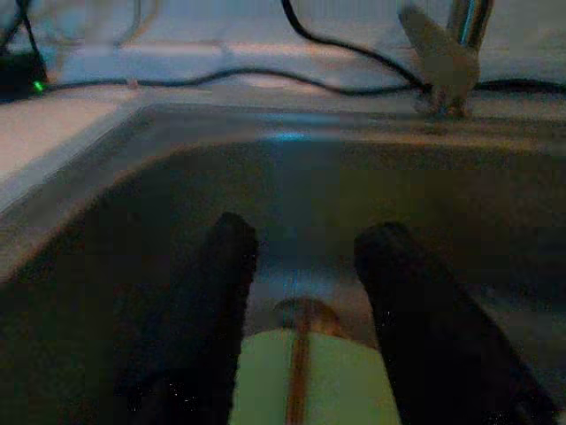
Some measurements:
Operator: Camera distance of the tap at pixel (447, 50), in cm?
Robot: About 23.0 cm.
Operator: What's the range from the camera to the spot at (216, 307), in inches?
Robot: The depth is 2.6 in.
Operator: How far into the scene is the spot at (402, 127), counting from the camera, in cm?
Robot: Close to 27.3 cm.
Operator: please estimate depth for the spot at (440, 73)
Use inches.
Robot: It's roughly 9.4 in from the lens.
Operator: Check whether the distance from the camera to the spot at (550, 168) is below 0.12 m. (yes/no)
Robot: No
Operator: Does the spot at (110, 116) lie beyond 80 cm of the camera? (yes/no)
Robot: No
